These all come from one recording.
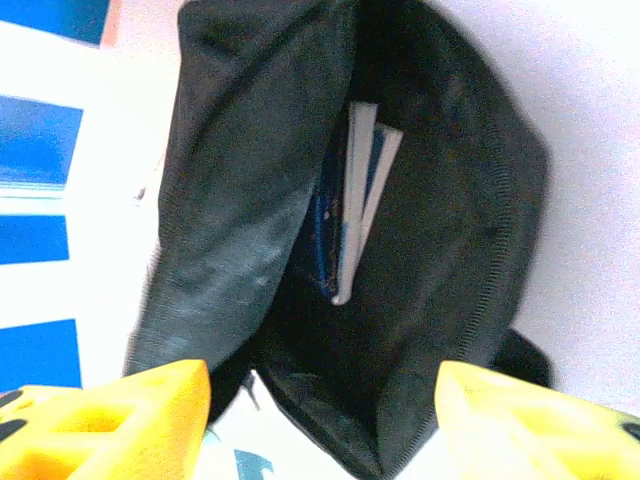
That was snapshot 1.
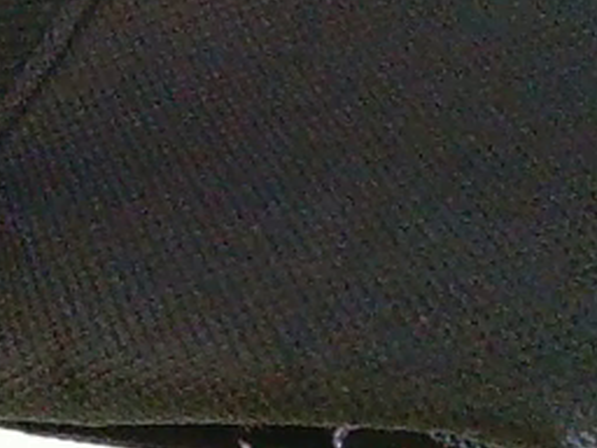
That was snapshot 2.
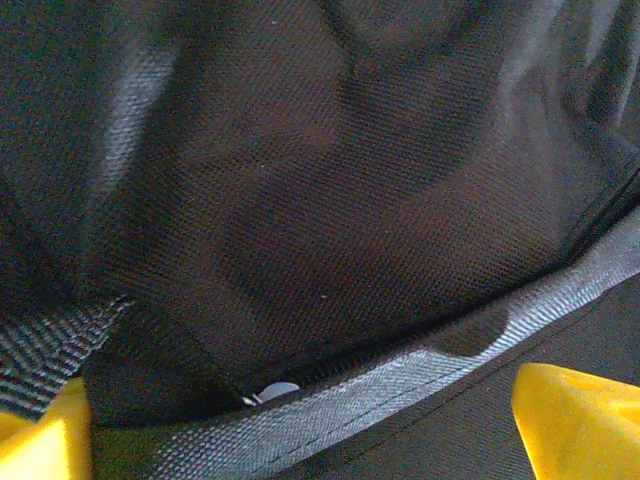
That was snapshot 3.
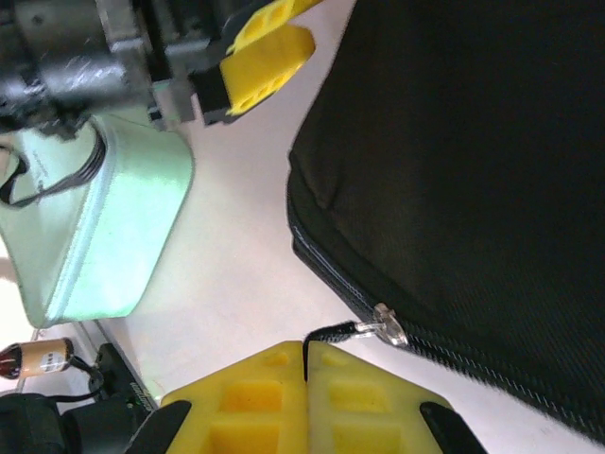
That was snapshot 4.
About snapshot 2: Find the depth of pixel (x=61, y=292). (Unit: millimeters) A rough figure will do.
~99 mm

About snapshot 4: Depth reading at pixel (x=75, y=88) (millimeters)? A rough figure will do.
~142 mm

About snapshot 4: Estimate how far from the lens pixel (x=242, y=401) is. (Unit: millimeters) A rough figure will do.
~73 mm

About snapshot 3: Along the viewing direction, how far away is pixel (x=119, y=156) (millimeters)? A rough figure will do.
~90 mm

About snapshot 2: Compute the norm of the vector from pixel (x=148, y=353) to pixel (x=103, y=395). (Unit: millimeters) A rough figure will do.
~7 mm

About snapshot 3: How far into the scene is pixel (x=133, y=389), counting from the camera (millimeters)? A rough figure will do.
~83 mm

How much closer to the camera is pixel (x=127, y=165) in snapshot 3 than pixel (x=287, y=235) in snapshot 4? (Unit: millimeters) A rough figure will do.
198 mm

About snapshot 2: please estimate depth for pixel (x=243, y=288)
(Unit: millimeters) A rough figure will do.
~98 mm

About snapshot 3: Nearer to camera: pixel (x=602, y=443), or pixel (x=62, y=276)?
pixel (x=602, y=443)

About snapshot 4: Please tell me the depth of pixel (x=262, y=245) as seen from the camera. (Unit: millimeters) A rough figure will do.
~304 mm

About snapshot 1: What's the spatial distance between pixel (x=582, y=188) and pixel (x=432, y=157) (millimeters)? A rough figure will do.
~81 mm

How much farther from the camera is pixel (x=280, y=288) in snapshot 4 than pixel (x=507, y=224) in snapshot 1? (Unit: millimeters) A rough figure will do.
128 mm

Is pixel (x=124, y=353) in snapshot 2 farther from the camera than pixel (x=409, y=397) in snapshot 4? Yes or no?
yes

